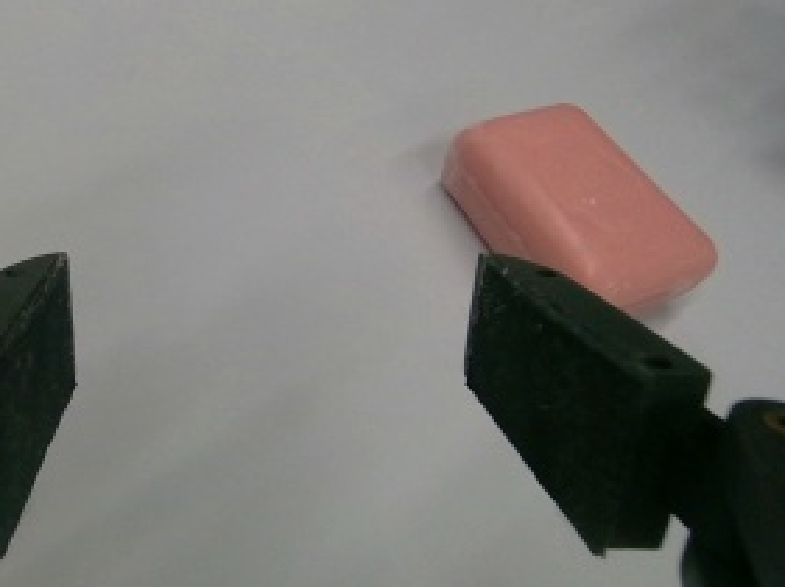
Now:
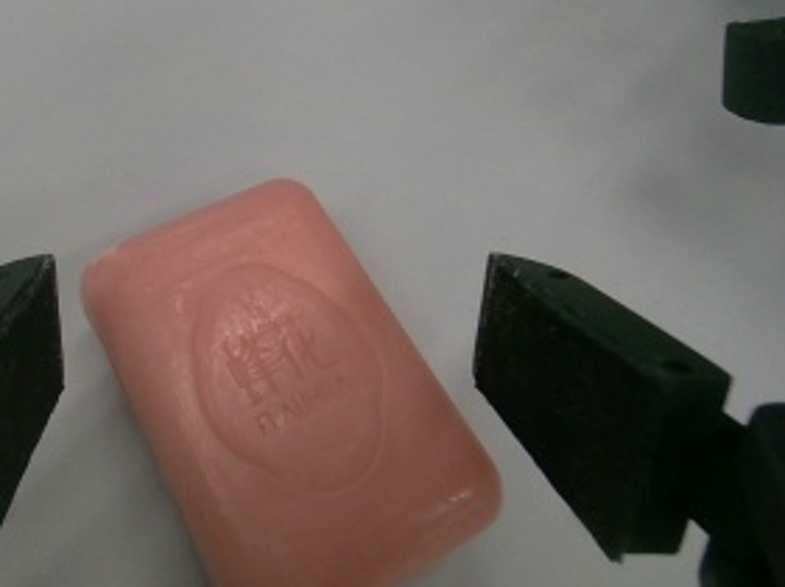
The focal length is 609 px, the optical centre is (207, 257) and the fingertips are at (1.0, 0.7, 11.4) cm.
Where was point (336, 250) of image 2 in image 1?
[603, 137]
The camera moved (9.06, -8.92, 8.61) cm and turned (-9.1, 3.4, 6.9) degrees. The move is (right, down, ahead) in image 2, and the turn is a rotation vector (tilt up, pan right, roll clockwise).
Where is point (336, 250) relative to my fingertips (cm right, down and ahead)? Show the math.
Match in image 1: (603, 137)
Lens distortion: small
Without the rotation = (603, 137) rotated by (9.1, -3.4, -6.9) degrees = (549, -7)
Parallax in y = -7 - 250 = -257 px
Pixels from centre = -7 - 257 = -264 px
Depth = (focal length * move down - pixels from centre * move ahead) / parallax = (609 * (-8.92) - (-264) * 8.61) / (-257) = (-5432.28 - (-2273.04)) / (-257) = -3159.24 / (-257) = 12.3 cm
Right of the camera = (x - centre x) * depth / focal length = (336 - 207) * 12.3 / 609 = 2.6 cm
Down from the camera = (y - centre y) * depth / focal length = (250 - 257) * 12.3 / 609 = -0.1 cm
From the fingertips = (right, down, depth) - fingertips = (2.6, -0.1, 12.3) - (1.0, 0.7, 11.4) = (1.6, -0.8, 0.9) cm
Would closing now pinch that exact spot? maybe
